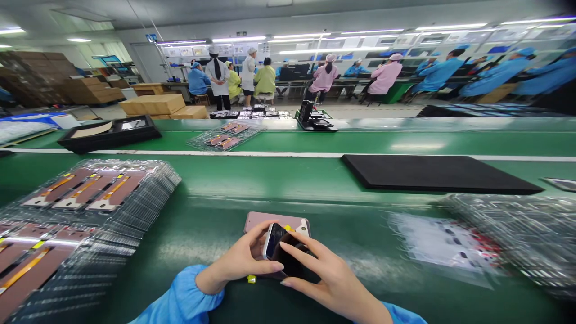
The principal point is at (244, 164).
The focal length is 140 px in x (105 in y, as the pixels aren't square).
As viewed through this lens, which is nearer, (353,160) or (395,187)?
(395,187)

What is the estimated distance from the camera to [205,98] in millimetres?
3561

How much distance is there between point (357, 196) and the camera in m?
0.463

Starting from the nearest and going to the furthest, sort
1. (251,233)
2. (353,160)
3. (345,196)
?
1. (251,233)
2. (345,196)
3. (353,160)

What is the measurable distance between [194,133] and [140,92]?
4522 millimetres

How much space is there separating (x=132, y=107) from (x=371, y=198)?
2.432 m

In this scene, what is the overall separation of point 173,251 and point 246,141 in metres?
0.664

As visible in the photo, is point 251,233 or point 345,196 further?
point 345,196

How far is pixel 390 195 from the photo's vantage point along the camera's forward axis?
1.527 feet

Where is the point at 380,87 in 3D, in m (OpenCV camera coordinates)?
(2.906, -2.171, 3.027)

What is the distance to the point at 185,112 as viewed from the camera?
1.943m

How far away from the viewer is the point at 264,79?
9.978ft

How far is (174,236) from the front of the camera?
373mm

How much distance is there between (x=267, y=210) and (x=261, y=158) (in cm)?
32.3

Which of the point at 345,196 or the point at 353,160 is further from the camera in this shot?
the point at 353,160

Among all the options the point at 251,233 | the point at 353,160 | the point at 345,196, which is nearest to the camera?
the point at 251,233

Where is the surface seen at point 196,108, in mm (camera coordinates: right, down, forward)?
(-696, -1041, 2024)

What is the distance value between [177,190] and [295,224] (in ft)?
1.347

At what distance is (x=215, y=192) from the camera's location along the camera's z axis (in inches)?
19.47

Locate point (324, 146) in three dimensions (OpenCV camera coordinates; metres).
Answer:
(0.424, -0.119, 0.758)

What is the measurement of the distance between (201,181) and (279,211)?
0.310 meters

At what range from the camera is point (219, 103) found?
3378 mm

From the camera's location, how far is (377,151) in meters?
0.691
